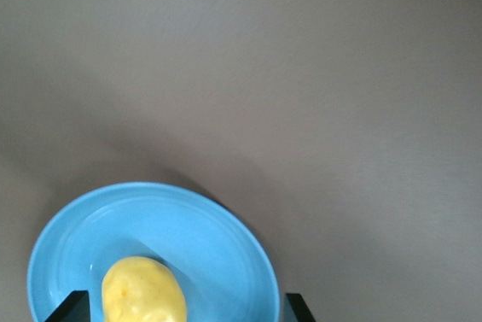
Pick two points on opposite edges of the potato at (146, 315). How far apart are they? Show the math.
Actual size ≈ 5.8 cm
Edges: (104, 319), (187, 313)
Apparent size = √((187 − 104)² + (319 − 313)²) = 83 px
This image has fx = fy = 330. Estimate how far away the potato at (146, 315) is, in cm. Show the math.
Depth = focal length × actual size / apparent size = 330 × 5.8 / 83 = 23.1 cm
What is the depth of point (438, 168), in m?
0.240
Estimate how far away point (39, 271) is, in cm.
25.8
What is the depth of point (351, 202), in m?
0.250
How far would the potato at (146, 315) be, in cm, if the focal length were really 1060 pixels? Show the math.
Depth = focal length × actual size / apparent size = 1060 × 5.8 / 83 = 74.1 cm
